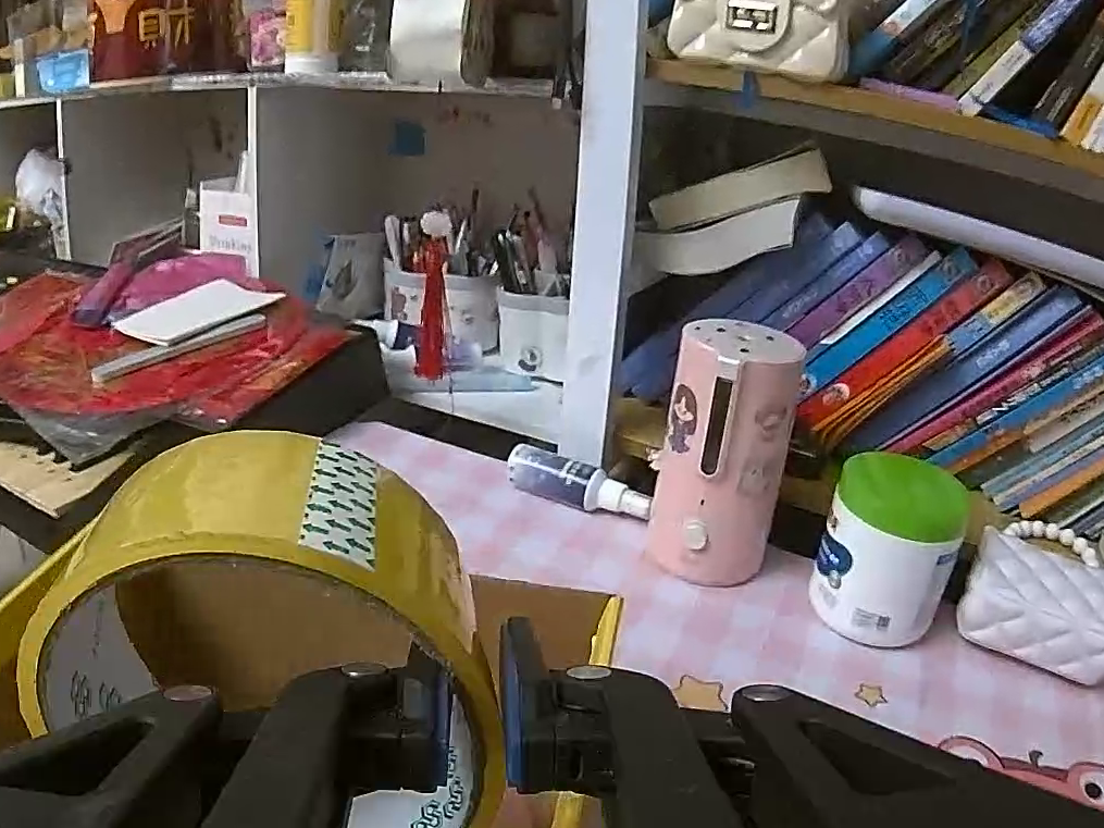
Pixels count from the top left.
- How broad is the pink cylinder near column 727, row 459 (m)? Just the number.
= 0.079
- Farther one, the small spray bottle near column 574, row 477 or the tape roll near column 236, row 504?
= small spray bottle
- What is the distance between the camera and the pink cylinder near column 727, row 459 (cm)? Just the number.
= 47.5
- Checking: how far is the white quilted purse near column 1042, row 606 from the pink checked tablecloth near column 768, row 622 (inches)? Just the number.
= 7.2
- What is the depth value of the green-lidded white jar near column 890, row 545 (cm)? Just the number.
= 42.4
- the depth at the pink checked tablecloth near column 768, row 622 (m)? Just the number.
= 0.481
